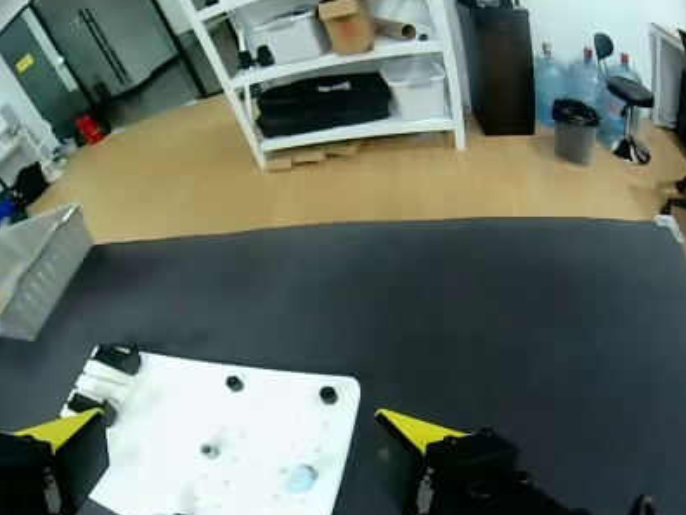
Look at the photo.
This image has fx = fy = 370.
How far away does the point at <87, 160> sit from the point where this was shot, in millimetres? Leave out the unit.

3395

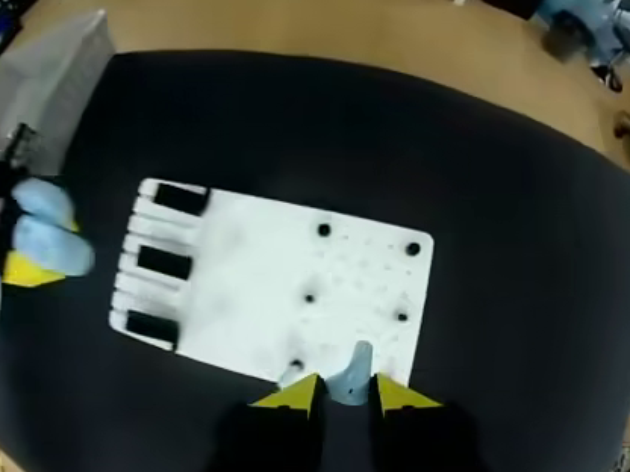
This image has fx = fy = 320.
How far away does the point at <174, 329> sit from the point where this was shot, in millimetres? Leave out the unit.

262

